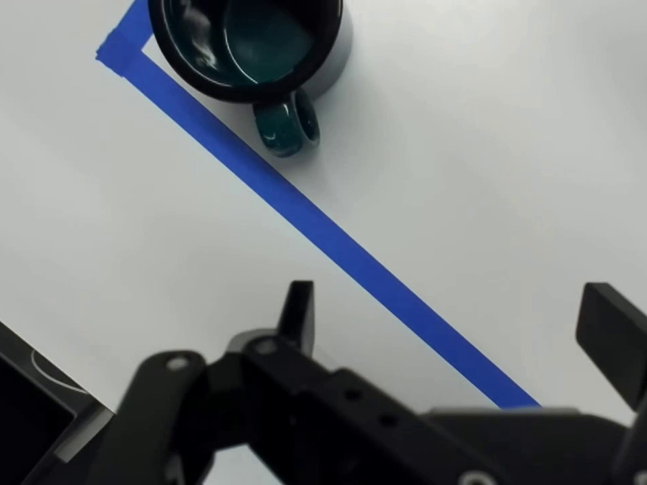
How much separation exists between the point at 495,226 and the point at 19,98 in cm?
36.8

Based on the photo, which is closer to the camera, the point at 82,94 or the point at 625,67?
the point at 625,67

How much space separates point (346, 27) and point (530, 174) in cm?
16.0

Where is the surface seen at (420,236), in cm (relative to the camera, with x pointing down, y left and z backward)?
(-0.4, -7.2, -36.2)

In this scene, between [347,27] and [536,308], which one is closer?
[347,27]

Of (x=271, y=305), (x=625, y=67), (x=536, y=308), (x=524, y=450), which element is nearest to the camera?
(x=524, y=450)

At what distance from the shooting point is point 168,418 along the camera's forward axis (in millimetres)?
92

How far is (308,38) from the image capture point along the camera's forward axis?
0.33m

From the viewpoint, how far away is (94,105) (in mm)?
380

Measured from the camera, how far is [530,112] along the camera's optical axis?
33.1 centimetres

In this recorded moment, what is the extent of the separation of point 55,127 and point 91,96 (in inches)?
1.55

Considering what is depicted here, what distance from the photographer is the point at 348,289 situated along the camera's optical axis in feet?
1.25

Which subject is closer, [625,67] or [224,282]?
[625,67]

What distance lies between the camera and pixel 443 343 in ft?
1.24

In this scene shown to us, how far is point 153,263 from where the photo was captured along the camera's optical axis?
15.82 inches

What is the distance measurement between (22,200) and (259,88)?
9.75 inches

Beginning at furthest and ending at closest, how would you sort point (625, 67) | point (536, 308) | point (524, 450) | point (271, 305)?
1. point (271, 305)
2. point (536, 308)
3. point (625, 67)
4. point (524, 450)

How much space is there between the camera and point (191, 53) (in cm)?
28.9

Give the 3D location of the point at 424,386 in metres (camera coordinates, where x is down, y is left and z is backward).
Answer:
(0.114, -0.081, -0.388)

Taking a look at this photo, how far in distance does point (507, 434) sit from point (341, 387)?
3.1cm

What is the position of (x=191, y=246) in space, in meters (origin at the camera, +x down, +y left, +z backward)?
(0.003, 0.103, -0.393)

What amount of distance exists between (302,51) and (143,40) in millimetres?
122

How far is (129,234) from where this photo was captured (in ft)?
1.31
